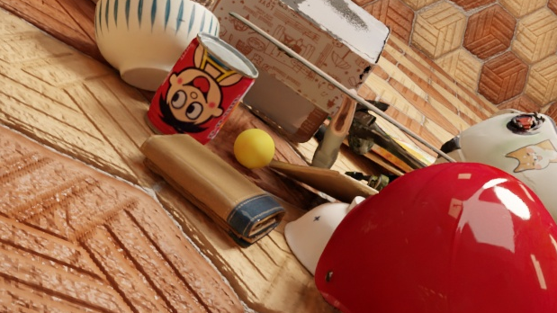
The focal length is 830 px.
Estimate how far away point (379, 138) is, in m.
1.141
